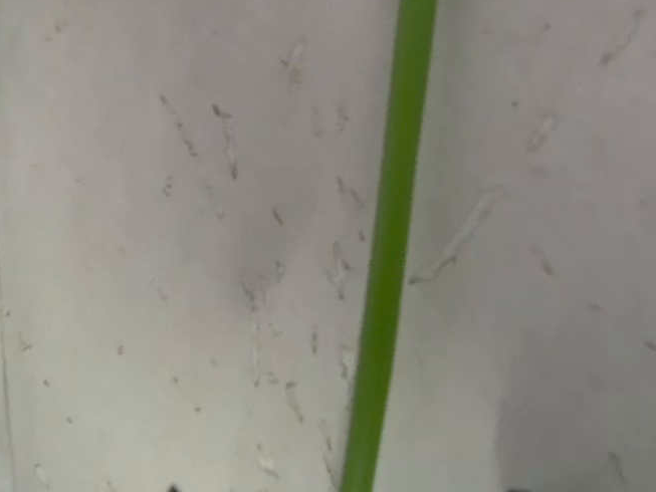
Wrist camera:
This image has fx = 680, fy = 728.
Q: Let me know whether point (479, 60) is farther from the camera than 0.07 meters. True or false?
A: true
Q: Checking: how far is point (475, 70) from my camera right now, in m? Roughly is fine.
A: 0.09
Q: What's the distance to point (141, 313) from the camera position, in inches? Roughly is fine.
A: 5
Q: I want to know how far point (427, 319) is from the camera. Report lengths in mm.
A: 106
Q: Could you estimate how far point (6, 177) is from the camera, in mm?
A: 147
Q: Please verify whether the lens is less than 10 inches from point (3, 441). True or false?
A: true
